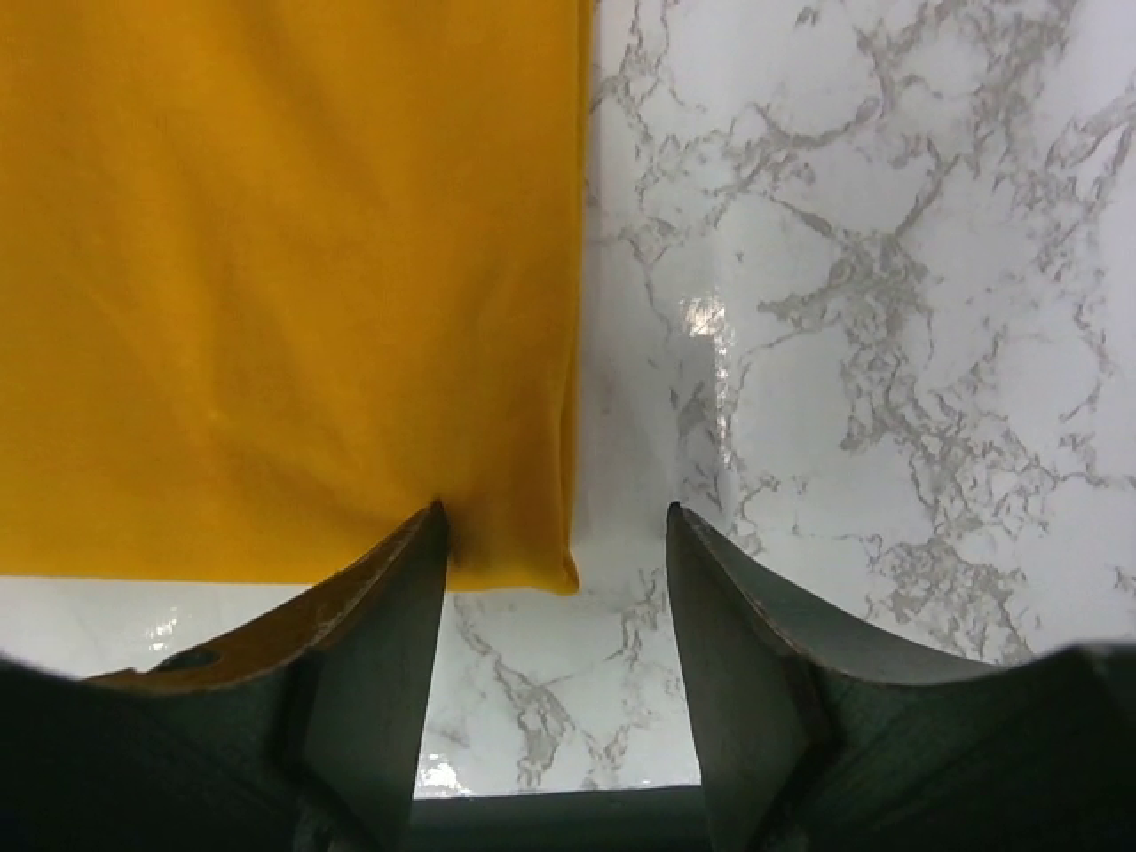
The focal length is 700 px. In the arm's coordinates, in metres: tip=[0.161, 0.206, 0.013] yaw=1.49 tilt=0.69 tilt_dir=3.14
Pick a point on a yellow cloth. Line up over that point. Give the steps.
Yellow cloth: at (290, 220)
Spot straight below the gripper: (555, 524)
Offset right in the image ≈ -0.052 m
Offset up in the image ≈ 0.063 m
Image right, in the arm's axes = (cos(yaw), sin(yaw)) = (cos(1.49), sin(1.49)) = (0.081, 0.997)
Image up, in the arm's axes = (-sin(yaw), cos(yaw)) = (-0.997, 0.081)
Move = offset right * image right + offset up * image up = -0.052 * (0.081, 0.997) + 0.063 * (-0.997, 0.081) = (-0.067, -0.047) m
Target = tip + move = (0.161, 0.206) + (-0.067, -0.047) = (0.094, 0.159) m
Length of the move = sqrt((-0.067)^2 + (-0.047)^2) = 0.082 m
Lined up before the move (within 0.02 m)? 0.082 >= 0.02, so no
